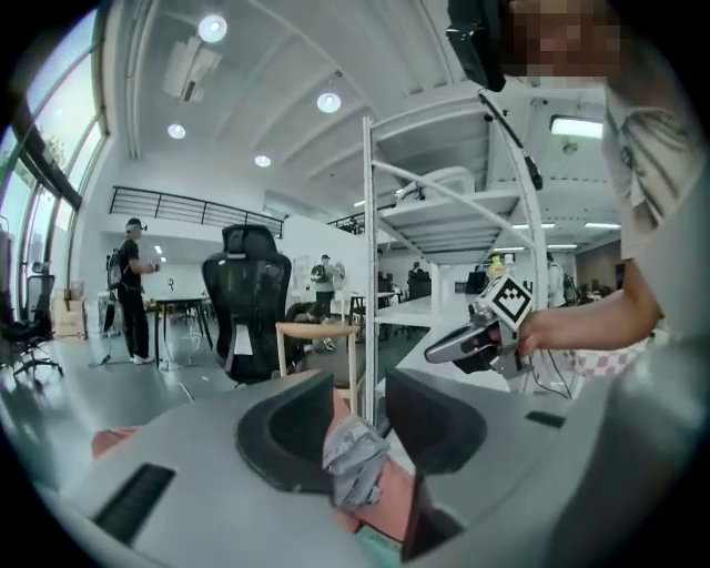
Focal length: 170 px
Could you estimate how far the point at (284, 374) is from the camera (m)? No need to be exact.
approx. 0.7m
Camera distance of the point at (287, 140) (m)? No need to be exact.
approx. 4.3m
Could you tell me how far apart the point at (287, 140) and the point at (331, 198) really are (m)? No need to be exact.
approx. 3.4m
How far from the camera would you say the point at (342, 162) is (m)? No need to be exact.
approx. 5.5m
